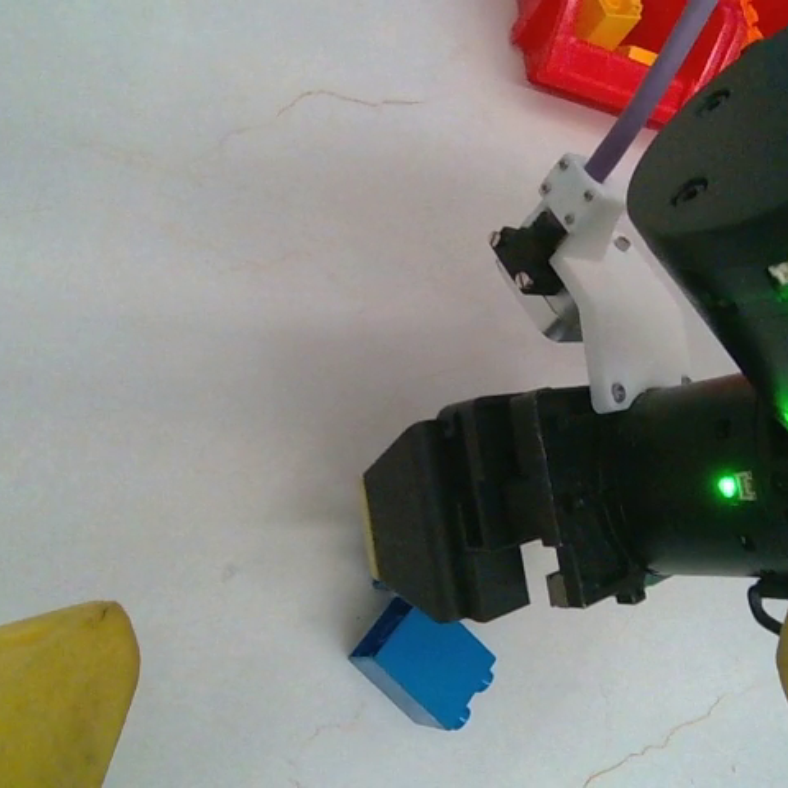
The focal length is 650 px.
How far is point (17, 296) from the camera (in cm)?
24.5
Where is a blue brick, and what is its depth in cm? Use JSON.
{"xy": [432, 665], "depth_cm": 23.4}
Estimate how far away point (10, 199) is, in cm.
25.6
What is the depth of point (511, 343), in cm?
34.0
